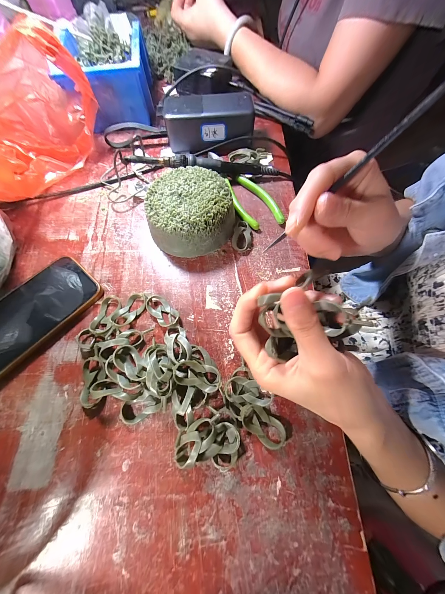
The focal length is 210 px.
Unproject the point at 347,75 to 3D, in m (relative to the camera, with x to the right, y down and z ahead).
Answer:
(0.179, -0.317, 0.295)

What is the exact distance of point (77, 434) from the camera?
18.6 cm

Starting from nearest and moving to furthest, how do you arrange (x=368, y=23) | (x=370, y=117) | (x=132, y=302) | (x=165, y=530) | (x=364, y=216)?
(x=364, y=216)
(x=165, y=530)
(x=132, y=302)
(x=368, y=23)
(x=370, y=117)

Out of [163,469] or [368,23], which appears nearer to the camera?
[163,469]

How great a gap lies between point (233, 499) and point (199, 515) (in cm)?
2.9

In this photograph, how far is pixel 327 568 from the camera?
5.96 inches

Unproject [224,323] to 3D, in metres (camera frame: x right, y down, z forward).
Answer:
(0.003, 0.029, 0.225)

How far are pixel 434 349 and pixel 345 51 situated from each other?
15.43 inches

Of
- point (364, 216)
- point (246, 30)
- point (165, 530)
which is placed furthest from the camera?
point (246, 30)

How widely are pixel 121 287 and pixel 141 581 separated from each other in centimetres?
24.4

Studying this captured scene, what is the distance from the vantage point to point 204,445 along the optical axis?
0.166 meters

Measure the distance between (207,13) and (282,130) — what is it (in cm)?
22.9

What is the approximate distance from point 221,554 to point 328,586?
78 mm

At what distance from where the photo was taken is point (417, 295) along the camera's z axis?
0.669 feet

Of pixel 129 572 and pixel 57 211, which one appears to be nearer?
pixel 129 572

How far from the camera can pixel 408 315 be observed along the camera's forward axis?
25.7 cm

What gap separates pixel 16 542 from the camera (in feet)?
0.520

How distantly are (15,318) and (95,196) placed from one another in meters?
0.192

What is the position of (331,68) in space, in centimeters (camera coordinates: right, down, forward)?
(15.8, -33.1, 30.0)

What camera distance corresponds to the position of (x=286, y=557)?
154mm

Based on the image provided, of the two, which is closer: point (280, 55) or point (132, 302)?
point (132, 302)

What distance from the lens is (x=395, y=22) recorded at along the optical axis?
25.7 centimetres

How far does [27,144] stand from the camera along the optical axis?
11.08 inches
